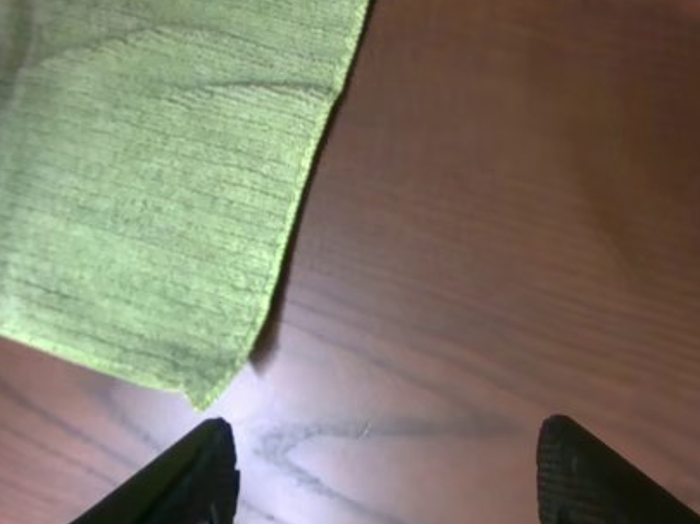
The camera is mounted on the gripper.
Input: Quick one: gripper-relative move to the cloth near (92, 88), all three components? Reply in plain English.
Output: The move that takes the tool tip to the cloth near (92, 88), in its own frame, is 139 mm to the left, 34 mm up and 204 mm forward.
